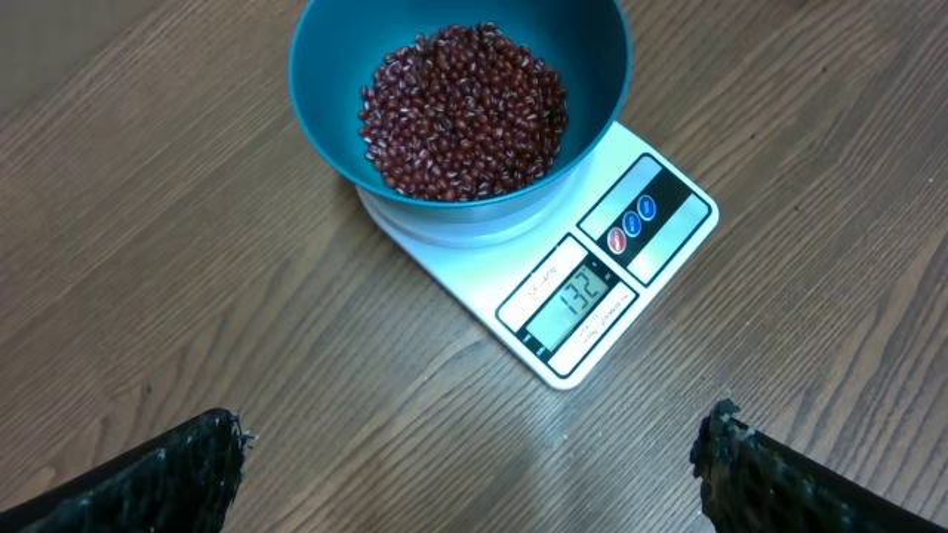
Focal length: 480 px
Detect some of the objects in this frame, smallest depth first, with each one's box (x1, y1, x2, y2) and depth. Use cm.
teal bowl: [289, 0, 632, 210]; 26.7 cm
white digital kitchen scale: [358, 123, 718, 389]; 28.0 cm

